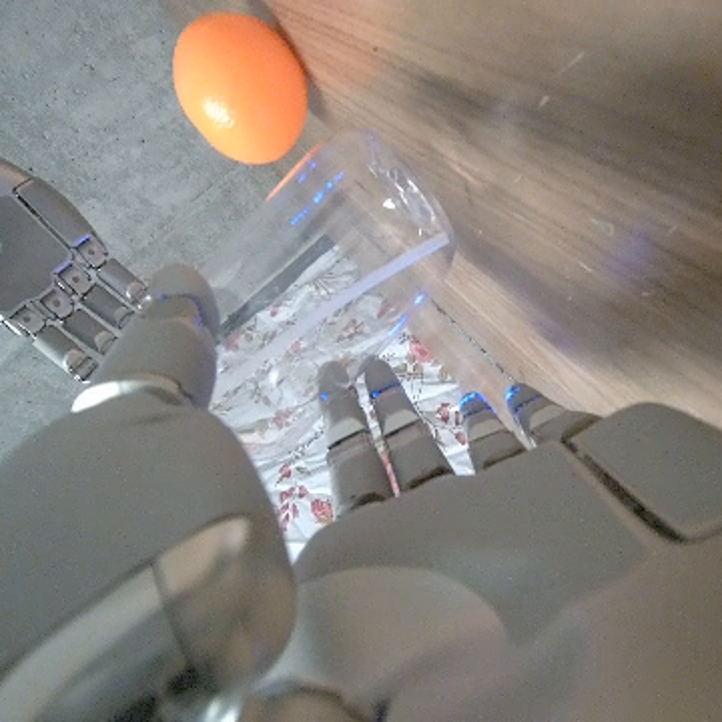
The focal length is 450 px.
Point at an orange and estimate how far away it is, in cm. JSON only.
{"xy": [241, 85], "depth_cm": 25.0}
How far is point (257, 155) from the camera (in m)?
0.281
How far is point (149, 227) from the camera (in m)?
0.830
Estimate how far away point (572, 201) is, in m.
0.134
